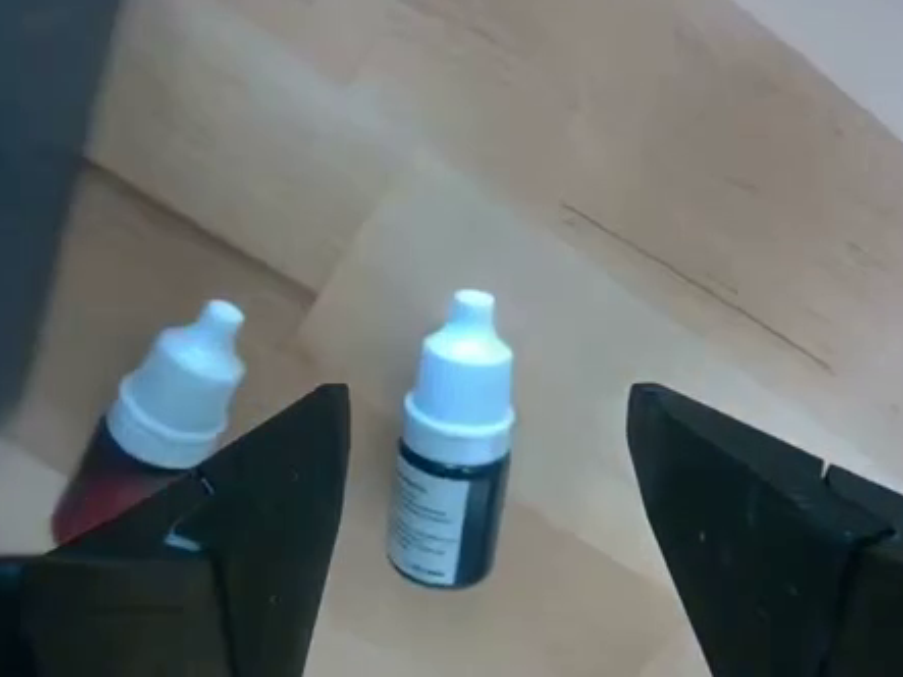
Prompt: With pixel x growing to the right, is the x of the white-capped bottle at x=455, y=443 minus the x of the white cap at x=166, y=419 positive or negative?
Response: positive

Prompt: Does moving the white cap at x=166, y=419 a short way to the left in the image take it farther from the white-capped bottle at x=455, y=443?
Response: yes

